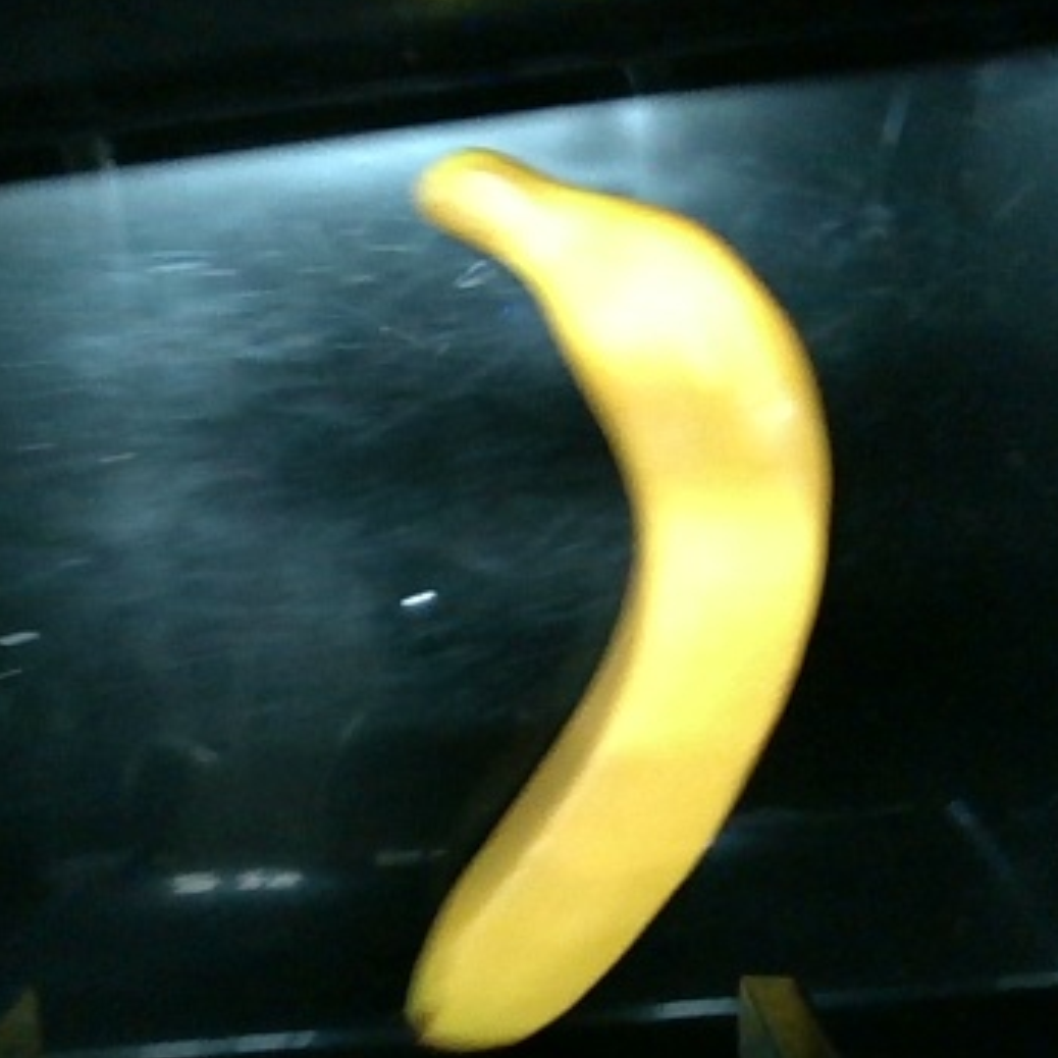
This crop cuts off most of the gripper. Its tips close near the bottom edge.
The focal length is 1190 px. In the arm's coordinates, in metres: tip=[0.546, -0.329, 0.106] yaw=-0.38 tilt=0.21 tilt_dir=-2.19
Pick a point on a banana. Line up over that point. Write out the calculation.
Banana: at (662, 579)
Spot straight below the gripper: (449, 695)
Error right in the image: about 0.041 m
Error up in the image: about 0.046 m
Image right, in the arm's axes = (cos(yaw), sin(yaw)) = (cos(-0.38), sin(-0.38)) = (0.929, -0.371)
Image up, in the arm's axes = (-sin(yaw), cos(yaw)) = (0.371, 0.929)
Move = error right * image right + error up * image up = 0.041 * (0.929, -0.371) + 0.046 * (0.371, 0.929) = (0.055, 0.028) m
Goal = tip + move = (0.546, -0.329) + (0.055, 0.028) = (0.601, -0.301) m
Distance to move = sqrt(0.055^2 + 0.028^2) = 0.062 m
Lined up before the move (within 0.02 m)? 0.062 >= 0.02, so no
